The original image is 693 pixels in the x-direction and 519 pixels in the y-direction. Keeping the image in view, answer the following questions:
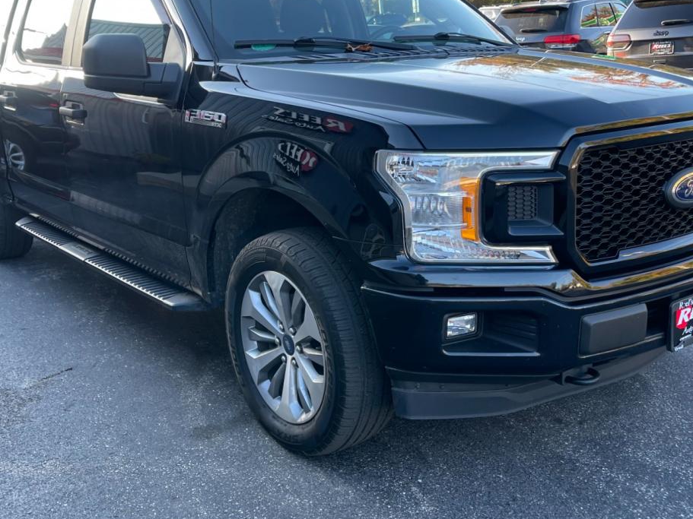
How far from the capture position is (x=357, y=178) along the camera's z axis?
2810 millimetres

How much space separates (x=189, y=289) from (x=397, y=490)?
1.43 m

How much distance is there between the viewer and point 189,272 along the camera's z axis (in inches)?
154

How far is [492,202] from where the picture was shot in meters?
2.69

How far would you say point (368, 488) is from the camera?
3165 mm

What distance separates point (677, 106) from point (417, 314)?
119cm

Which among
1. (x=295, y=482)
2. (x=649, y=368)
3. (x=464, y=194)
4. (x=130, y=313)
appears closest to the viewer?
(x=464, y=194)

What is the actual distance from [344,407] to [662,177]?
135 cm

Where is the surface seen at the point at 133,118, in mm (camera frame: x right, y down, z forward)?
(-989, -656, 3984)

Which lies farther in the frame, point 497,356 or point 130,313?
point 130,313

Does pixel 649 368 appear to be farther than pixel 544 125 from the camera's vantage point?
Yes

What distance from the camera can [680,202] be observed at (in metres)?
2.99

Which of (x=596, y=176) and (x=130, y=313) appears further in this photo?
(x=130, y=313)

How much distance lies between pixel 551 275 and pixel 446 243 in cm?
34

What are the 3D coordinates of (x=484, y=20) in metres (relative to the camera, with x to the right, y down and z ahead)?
(0.75, -1.31, 4.73)

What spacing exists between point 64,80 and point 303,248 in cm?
222

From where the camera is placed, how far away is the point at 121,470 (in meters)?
3.34

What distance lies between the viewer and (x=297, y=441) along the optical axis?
329 cm

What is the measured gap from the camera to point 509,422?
3.64m

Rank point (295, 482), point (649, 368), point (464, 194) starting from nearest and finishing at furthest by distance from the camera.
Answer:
point (464, 194) < point (295, 482) < point (649, 368)

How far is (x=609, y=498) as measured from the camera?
3038 millimetres

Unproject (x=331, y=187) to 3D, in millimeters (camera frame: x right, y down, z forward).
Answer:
(-52, -244, 2912)

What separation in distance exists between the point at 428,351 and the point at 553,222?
1.85 feet
